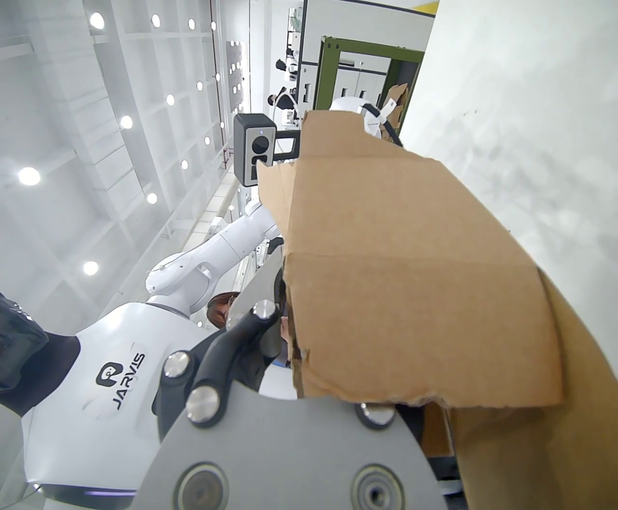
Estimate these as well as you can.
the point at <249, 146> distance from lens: 0.21 m.
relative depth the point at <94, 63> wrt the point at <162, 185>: -1.67 m.
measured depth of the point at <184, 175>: 6.04 m.
